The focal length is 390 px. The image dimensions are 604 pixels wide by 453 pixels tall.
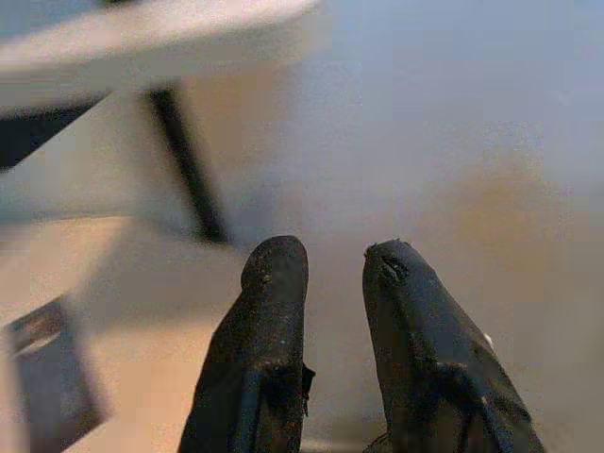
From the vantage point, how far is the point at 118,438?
219mm

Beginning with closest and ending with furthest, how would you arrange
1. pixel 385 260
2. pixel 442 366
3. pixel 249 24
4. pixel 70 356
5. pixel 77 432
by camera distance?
pixel 442 366 → pixel 385 260 → pixel 249 24 → pixel 77 432 → pixel 70 356

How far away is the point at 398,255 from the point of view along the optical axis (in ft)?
0.26

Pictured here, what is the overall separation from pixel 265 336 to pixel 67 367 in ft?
0.88

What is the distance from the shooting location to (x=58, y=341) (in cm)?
28.4

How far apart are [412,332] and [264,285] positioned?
2.8cm

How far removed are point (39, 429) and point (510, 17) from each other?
401 millimetres

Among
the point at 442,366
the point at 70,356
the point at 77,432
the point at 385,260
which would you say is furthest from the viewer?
the point at 70,356

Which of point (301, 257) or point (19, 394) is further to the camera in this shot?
point (19, 394)

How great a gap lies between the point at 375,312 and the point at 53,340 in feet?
0.96

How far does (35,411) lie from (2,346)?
0.264 ft

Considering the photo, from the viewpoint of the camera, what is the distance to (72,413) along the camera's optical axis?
0.23 meters

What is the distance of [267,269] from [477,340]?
1.58 inches

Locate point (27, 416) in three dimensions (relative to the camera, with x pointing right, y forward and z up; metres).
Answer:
(-0.172, 0.238, -0.119)

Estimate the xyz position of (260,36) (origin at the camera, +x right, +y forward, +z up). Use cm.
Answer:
(-1.3, 11.2, 5.5)

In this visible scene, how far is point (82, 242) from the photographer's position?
380 millimetres

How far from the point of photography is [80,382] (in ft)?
0.83

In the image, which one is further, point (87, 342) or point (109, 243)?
point (109, 243)

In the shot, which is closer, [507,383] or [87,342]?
[507,383]

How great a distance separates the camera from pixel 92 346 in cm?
27.6

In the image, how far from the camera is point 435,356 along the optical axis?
59 mm

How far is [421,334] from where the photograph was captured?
0.203 ft

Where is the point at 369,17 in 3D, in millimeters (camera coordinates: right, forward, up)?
(44, 265, 144)
